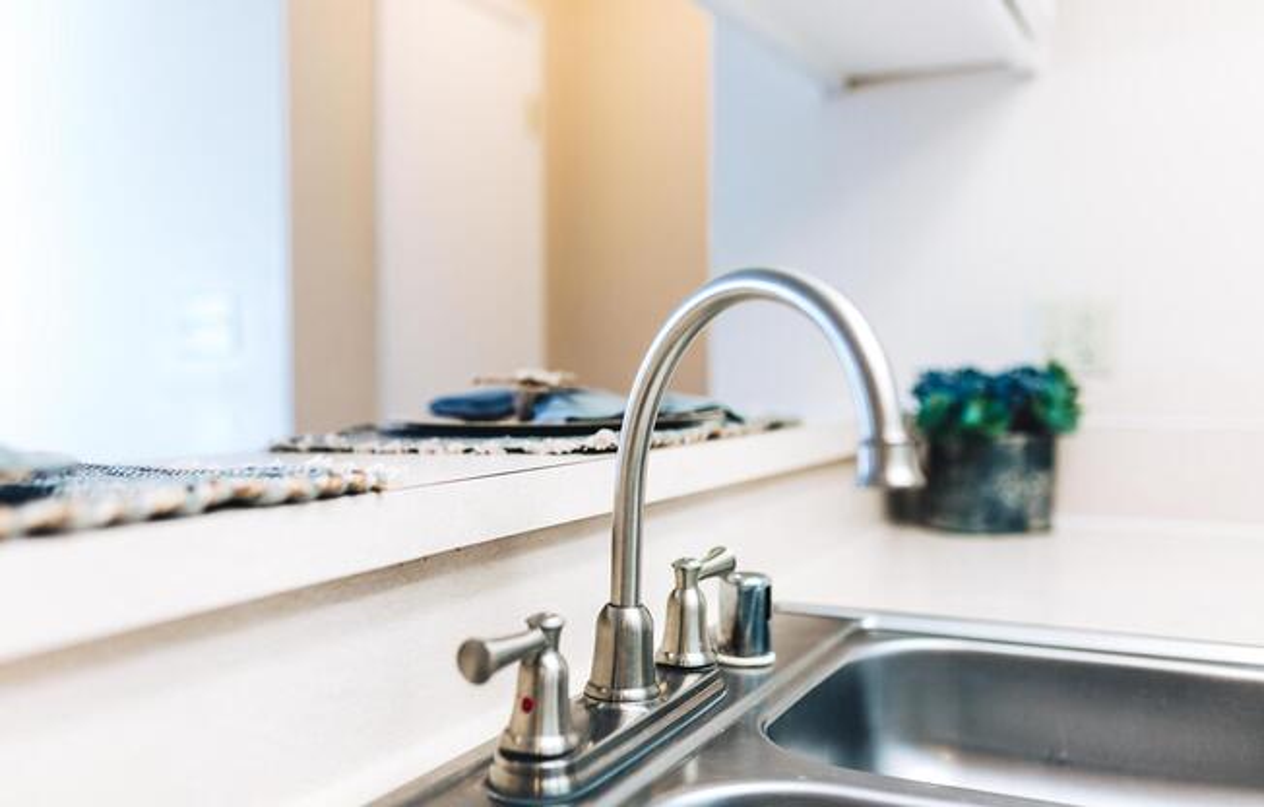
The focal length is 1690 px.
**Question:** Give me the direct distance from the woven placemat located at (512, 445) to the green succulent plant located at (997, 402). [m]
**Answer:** 0.57m.

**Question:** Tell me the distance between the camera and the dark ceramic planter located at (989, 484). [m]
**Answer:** 1.55m.

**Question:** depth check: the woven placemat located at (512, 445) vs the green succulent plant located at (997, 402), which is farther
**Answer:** The green succulent plant.

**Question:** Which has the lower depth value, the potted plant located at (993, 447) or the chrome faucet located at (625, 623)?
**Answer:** The chrome faucet.

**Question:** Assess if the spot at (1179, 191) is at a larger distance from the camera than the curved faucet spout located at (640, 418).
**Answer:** Yes.

